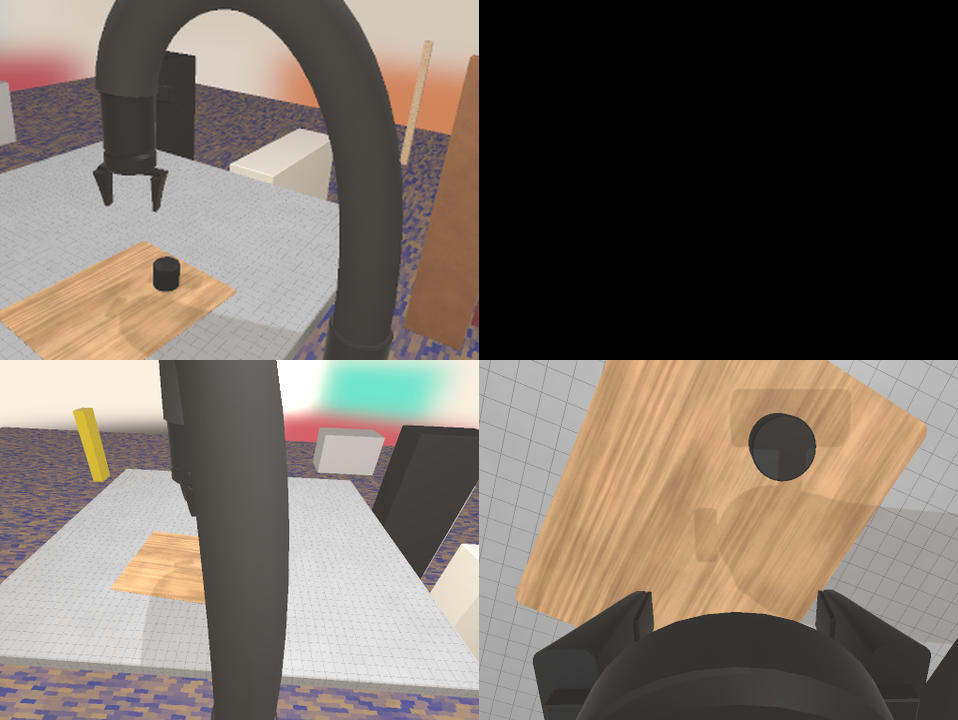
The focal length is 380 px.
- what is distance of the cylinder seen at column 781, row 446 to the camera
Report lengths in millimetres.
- around 241 millimetres
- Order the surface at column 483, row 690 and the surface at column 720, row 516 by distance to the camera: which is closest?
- the surface at column 720, row 516
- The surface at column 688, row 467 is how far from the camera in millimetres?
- around 287 millimetres
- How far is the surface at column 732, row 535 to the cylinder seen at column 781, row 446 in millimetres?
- around 90 millimetres
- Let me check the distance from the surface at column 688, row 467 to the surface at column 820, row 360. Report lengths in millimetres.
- around 120 millimetres
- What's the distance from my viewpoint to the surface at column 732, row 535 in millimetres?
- around 305 millimetres
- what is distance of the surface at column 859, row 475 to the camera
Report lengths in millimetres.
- around 285 millimetres
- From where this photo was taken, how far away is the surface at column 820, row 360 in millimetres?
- around 259 millimetres
